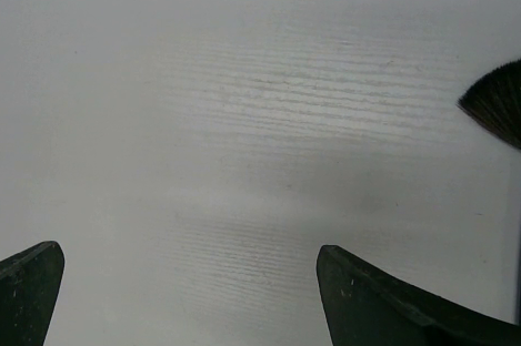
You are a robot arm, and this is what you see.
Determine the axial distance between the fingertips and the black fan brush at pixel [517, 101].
9.4 centimetres
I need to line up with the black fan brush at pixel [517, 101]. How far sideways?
right by 16.0 centimetres
